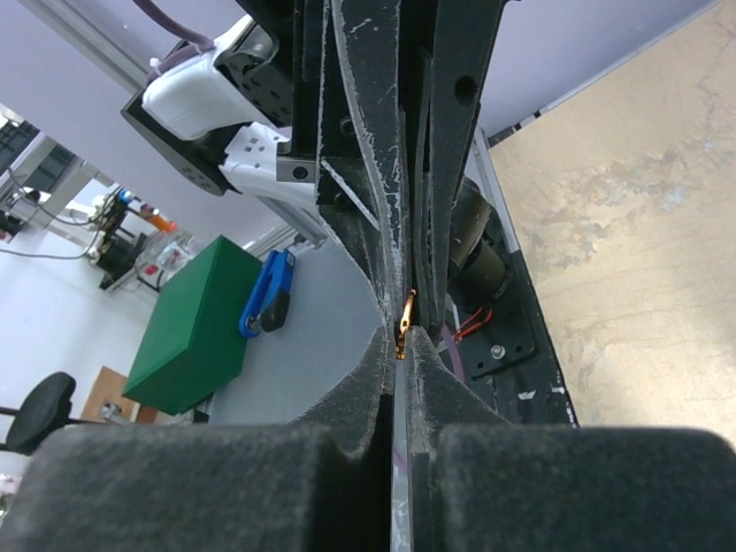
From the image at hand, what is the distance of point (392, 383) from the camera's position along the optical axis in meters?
0.10

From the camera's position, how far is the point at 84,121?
78.7 centimetres

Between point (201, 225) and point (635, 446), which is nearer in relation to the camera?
point (635, 446)

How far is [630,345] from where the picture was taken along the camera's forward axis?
1.271 feet

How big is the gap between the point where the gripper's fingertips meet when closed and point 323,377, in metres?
0.49

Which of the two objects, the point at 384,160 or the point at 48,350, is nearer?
the point at 384,160

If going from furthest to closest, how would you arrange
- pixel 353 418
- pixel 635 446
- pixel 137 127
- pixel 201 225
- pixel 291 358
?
pixel 201 225 → pixel 291 358 → pixel 137 127 → pixel 353 418 → pixel 635 446

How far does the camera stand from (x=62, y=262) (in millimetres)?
2247

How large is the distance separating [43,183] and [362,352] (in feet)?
3.77

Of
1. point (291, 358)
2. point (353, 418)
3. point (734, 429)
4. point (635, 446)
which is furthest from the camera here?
point (291, 358)

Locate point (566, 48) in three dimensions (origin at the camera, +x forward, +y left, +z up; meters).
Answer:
(0.621, -0.253, 0.290)

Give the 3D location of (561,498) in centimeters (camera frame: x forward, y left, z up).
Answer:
(3.0, -1.2, -1.4)

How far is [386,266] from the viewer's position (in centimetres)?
15.0

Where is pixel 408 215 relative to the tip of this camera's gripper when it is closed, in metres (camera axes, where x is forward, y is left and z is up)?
(0.003, -0.003, 0.036)

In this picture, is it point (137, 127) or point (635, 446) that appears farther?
point (137, 127)

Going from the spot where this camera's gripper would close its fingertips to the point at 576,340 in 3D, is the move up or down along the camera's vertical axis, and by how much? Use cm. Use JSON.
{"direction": "down", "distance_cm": 3.9}

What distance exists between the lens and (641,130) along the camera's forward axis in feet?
1.65

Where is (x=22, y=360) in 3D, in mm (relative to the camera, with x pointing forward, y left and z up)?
(2021, 1337, -329)

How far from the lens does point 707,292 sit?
1.207 ft

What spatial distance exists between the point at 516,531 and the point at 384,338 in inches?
3.95

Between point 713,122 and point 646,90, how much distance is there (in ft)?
0.34

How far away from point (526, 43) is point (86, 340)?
7.158 ft

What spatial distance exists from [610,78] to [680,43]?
0.08m

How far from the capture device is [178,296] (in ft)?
2.68

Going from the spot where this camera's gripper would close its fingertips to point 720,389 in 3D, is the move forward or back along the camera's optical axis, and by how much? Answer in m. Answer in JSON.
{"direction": "forward", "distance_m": 0.178}

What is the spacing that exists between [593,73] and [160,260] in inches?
42.07

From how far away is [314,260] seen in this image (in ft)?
2.62
